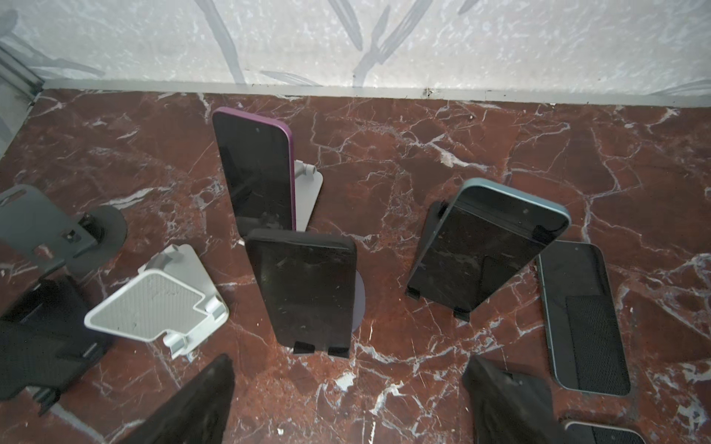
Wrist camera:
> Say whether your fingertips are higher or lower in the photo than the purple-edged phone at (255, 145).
lower
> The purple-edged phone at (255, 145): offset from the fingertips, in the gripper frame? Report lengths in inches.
2.9 inches to the left, 1.9 inches up, 6.1 inches forward
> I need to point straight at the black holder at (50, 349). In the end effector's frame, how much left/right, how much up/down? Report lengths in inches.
11.2 inches to the left, 4.8 inches down
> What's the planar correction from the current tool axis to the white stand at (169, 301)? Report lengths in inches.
6.5 inches to the left, 3.2 inches down
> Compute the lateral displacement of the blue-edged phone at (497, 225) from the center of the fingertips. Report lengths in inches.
4.4 inches to the right
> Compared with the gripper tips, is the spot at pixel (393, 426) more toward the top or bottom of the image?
bottom
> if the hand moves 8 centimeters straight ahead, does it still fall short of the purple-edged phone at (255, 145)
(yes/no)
yes
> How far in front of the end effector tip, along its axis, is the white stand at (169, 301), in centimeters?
12.1 centimeters
